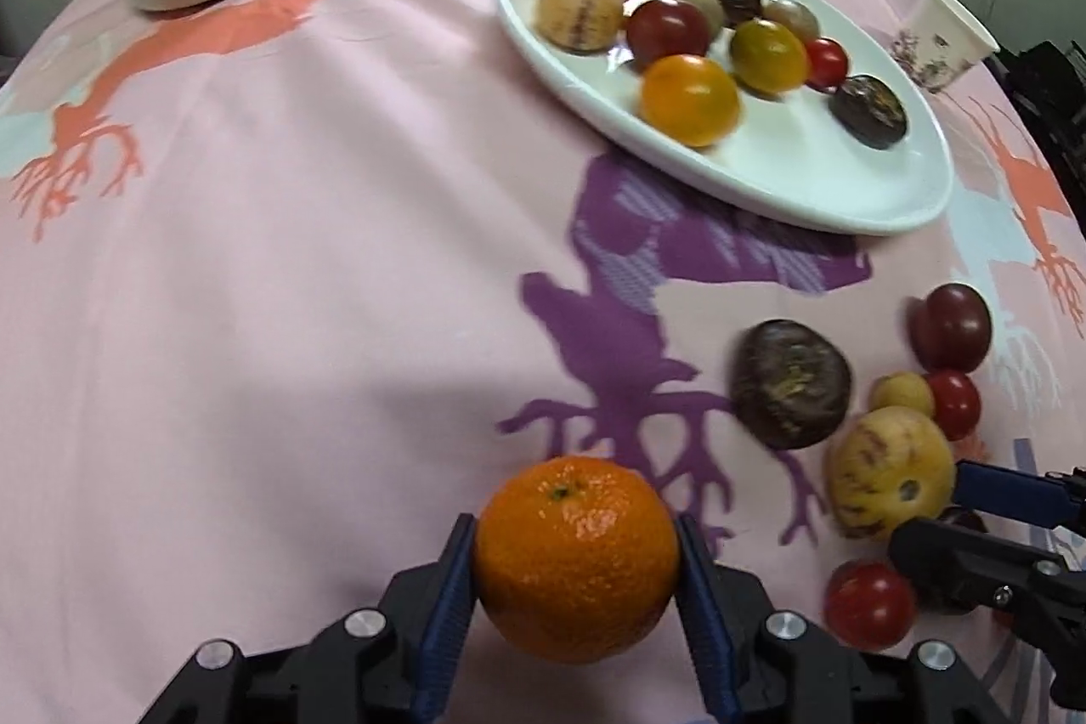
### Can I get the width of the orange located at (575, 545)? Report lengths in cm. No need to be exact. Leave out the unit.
4

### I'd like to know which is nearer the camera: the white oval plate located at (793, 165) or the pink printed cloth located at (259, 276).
pink printed cloth

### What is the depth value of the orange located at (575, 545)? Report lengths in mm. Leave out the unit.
96

